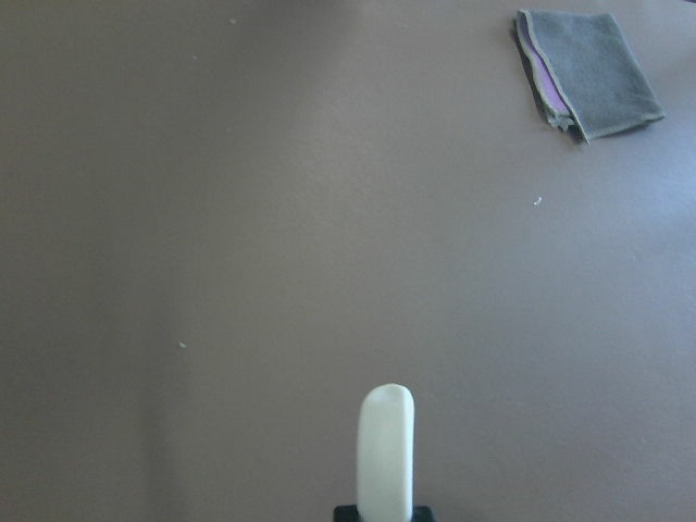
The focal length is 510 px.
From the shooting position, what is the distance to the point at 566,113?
0.426m

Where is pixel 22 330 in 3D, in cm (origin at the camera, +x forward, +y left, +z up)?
(25.4, 16.4, -3.3)

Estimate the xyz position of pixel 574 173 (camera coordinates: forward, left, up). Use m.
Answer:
(0.418, -0.187, 0.075)

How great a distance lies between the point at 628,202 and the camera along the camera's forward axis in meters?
0.426

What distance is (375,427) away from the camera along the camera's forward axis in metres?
0.146

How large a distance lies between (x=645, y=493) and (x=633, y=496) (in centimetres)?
1.1

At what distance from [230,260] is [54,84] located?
0.151 metres

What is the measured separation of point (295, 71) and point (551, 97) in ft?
0.723

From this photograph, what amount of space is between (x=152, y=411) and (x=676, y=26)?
0.638 metres

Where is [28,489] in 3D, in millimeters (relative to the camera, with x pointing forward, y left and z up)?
(232, 148, -104)

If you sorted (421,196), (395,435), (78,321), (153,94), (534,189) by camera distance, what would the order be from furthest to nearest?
(534,189) → (421,196) → (153,94) → (78,321) → (395,435)

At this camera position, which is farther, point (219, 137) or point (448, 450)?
point (219, 137)

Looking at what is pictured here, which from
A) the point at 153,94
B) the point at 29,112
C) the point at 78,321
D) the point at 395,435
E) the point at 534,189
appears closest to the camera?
the point at 395,435

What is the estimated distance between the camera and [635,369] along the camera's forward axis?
36.8 centimetres

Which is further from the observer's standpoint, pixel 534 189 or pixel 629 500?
pixel 534 189

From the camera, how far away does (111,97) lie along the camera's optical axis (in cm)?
31.2

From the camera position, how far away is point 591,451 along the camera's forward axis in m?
0.332

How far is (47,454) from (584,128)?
1.452ft

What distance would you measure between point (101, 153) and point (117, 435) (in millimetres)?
161

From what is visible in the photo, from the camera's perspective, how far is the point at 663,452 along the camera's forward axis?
350mm

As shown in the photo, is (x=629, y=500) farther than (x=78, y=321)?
Yes

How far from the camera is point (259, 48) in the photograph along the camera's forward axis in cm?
36.0

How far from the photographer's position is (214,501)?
0.254 metres
